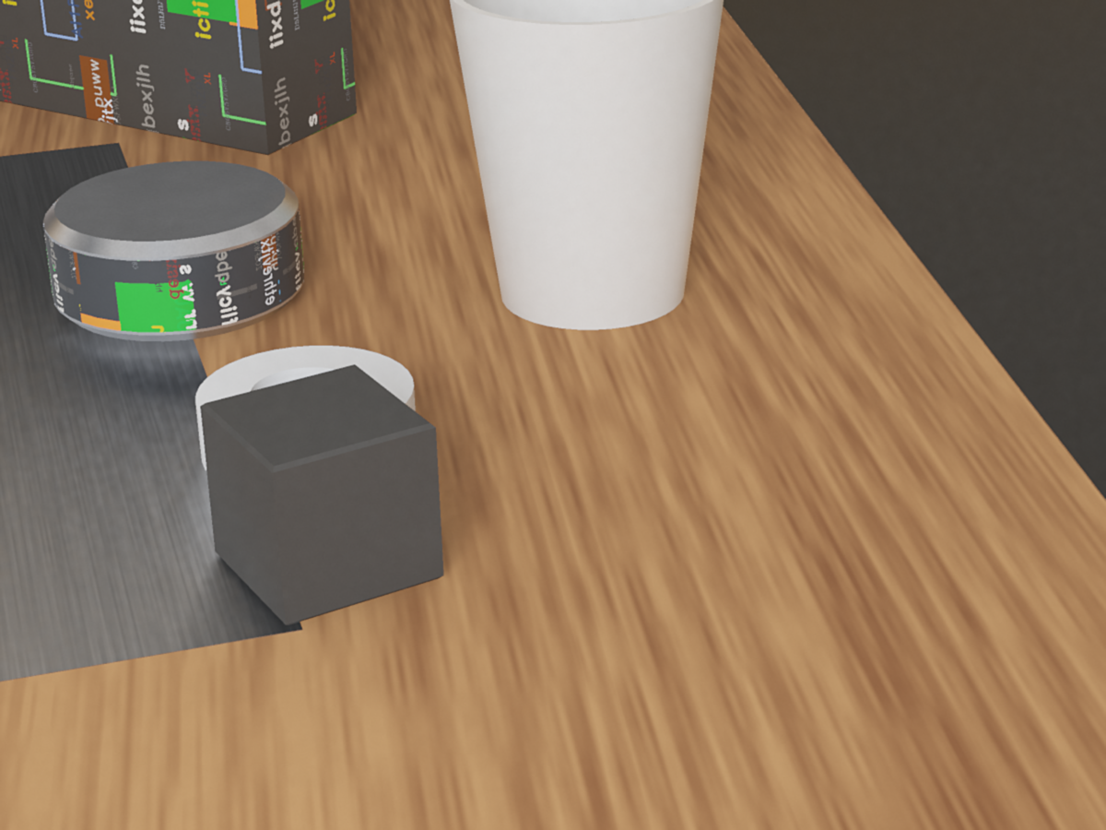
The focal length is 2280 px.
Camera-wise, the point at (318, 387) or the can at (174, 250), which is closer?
The point at (318, 387).
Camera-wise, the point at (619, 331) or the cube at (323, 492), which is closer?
The cube at (323, 492).
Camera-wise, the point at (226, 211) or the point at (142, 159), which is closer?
The point at (226, 211).
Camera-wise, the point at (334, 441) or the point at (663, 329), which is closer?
The point at (334, 441).
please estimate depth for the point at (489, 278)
Approximately 785 mm.
